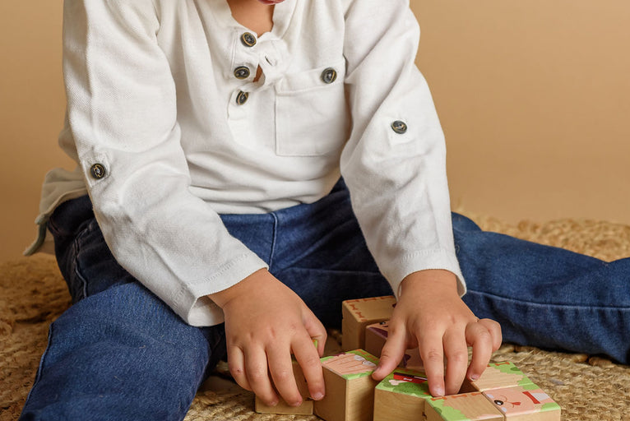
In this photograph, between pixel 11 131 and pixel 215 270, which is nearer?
pixel 215 270

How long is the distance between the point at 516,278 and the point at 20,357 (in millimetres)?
548

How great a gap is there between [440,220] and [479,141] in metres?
0.81

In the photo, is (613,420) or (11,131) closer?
(613,420)

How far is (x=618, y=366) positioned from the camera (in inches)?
46.3

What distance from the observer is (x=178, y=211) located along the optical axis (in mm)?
1074

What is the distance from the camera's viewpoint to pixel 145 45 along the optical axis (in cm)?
110

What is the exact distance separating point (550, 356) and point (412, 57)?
36 cm

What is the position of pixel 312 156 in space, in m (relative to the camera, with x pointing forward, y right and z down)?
(1.23, 0.00, -0.06)

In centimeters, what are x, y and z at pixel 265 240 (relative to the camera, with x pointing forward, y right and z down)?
(121, -5, 3)

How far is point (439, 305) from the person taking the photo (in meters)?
1.03

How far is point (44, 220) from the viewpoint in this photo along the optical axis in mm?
1300

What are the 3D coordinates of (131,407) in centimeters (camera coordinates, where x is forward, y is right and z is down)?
(90, -15, 16)

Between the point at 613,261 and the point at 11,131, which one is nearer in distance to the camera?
the point at 613,261

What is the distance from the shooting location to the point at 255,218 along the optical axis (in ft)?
3.95

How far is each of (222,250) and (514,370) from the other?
0.98 ft

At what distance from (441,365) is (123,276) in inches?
13.5

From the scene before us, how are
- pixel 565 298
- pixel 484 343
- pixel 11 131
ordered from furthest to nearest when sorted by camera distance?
pixel 11 131, pixel 565 298, pixel 484 343

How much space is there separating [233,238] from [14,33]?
1.02 meters

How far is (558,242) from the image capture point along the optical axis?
156 cm

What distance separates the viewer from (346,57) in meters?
1.21

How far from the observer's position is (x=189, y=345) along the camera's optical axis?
1.04m

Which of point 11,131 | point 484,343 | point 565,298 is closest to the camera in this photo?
point 484,343
